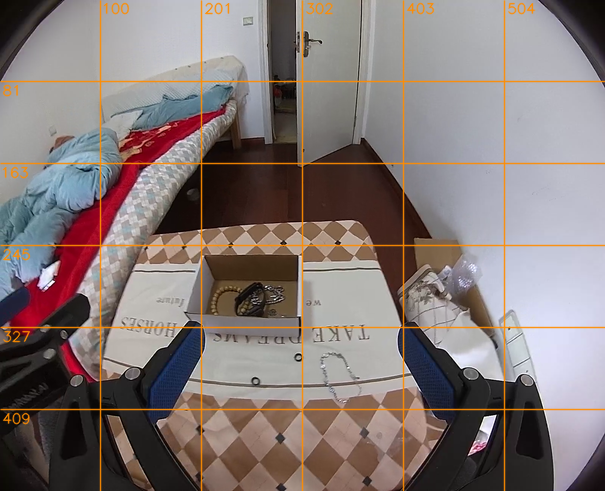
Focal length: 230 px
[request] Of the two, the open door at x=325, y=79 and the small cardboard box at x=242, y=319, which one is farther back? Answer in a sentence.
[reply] Measured from the camera, the farther of the open door at x=325, y=79 and the small cardboard box at x=242, y=319 is the open door.
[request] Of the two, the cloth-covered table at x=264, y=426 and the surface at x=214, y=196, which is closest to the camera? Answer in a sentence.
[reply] For the cloth-covered table at x=264, y=426 versus the surface at x=214, y=196, closer to the camera is the cloth-covered table at x=264, y=426.
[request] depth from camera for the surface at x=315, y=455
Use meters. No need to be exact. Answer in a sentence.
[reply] Looking through the camera, the surface at x=315, y=455 is about 0.24 m away.
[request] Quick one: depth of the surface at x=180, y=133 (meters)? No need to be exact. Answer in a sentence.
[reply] The camera depth at the surface at x=180, y=133 is 1.05 m.
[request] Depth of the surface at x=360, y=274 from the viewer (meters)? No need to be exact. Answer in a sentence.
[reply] The surface at x=360, y=274 lies at roughly 0.46 m from the camera.
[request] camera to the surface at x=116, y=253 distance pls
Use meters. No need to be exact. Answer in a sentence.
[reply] Seen from the camera, the surface at x=116, y=253 lies at a depth of 0.49 m.
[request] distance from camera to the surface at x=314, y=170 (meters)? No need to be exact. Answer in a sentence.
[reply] The distance between the lens and the surface at x=314, y=170 is 1.68 m.
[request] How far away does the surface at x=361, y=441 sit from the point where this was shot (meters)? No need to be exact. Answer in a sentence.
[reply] The estimated depth of the surface at x=361, y=441 from the camera is 0.25 m.
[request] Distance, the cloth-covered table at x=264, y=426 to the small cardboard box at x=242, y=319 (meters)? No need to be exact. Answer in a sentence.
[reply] The cloth-covered table at x=264, y=426 and the small cardboard box at x=242, y=319 are 0.17 m apart.
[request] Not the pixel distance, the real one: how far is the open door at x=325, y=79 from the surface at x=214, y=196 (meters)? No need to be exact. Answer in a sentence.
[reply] distance from the open door at x=325, y=79 to the surface at x=214, y=196 is roughly 1.19 m
